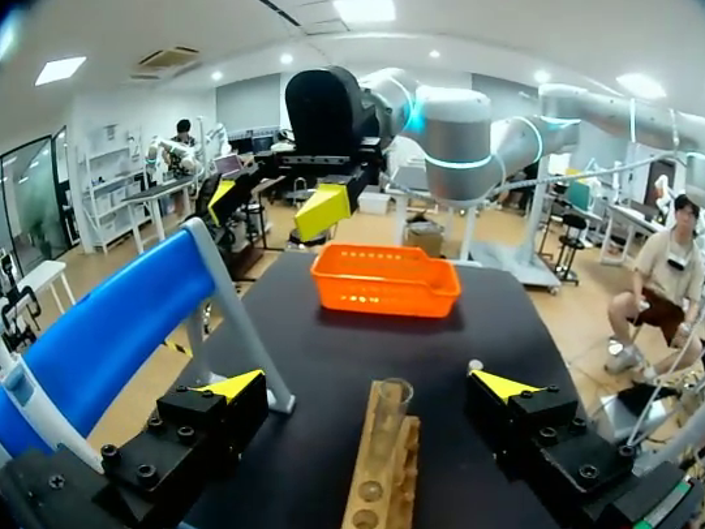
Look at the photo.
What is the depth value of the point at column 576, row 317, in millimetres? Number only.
1654
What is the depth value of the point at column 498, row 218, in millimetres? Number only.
3855
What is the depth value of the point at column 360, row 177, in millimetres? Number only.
196
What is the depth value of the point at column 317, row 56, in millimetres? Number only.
3622
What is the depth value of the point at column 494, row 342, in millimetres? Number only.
466
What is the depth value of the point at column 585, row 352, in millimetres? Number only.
1312
